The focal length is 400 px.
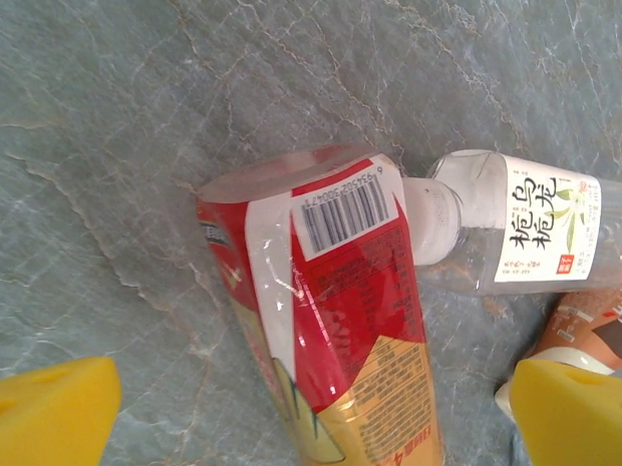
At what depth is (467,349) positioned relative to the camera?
10.17 inches

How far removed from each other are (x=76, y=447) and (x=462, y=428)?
0.260m

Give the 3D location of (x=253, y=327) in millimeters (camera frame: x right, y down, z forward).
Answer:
(-19, 31, 131)

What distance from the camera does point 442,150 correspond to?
0.220 metres

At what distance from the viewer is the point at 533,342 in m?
0.296

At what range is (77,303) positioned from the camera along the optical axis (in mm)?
142

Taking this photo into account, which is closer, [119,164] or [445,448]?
[119,164]

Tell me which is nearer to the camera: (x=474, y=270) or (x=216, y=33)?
(x=216, y=33)

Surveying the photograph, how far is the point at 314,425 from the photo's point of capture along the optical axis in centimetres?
13.6

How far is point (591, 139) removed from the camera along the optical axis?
0.963 ft

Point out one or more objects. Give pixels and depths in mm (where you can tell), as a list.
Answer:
- brown bottle (585, 322): 267 mm
- white-labelled clear bottle (540, 237)
- red-and-orange-labelled bottle (334, 332): 120 mm
- grey worktop (123, 141): 142 mm

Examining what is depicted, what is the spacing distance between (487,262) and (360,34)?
0.121 m

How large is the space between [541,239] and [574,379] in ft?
0.427

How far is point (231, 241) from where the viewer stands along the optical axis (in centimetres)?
11.8

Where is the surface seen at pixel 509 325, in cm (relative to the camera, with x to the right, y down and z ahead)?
(14.0, 6.5, 27.7)

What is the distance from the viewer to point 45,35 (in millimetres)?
126

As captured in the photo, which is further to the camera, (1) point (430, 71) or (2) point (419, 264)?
(1) point (430, 71)

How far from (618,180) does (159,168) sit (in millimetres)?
358
